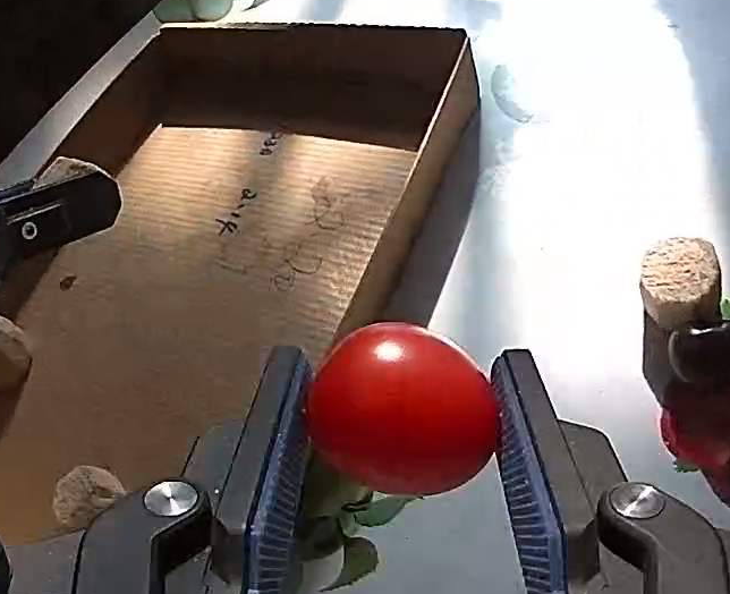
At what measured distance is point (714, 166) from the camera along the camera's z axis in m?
0.257

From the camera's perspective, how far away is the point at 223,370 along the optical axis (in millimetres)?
277

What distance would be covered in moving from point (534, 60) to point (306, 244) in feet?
0.482

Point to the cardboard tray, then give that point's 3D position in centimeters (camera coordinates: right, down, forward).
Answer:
[440,129], at (3.1, -6.8, 27.8)

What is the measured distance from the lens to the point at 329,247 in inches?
11.67

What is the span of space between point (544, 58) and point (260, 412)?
28.0cm

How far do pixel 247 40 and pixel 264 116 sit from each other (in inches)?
1.76

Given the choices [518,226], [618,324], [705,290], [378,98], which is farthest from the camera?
[378,98]

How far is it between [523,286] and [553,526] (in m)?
0.185

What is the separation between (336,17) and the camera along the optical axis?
402mm

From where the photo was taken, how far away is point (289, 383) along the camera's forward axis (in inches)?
4.42

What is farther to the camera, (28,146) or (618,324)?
(28,146)

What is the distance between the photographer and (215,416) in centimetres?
26.7

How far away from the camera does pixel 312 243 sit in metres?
0.301

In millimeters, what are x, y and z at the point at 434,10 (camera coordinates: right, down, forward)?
(40, -164, 375)

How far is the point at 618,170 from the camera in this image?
0.273 meters

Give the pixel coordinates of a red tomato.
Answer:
(402, 407)

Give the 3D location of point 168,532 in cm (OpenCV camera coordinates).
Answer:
(-2.4, 2.9, 7.9)

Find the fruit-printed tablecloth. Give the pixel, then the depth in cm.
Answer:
(689, 107), 27.8 cm

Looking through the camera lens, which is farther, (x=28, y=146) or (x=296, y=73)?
(x=28, y=146)
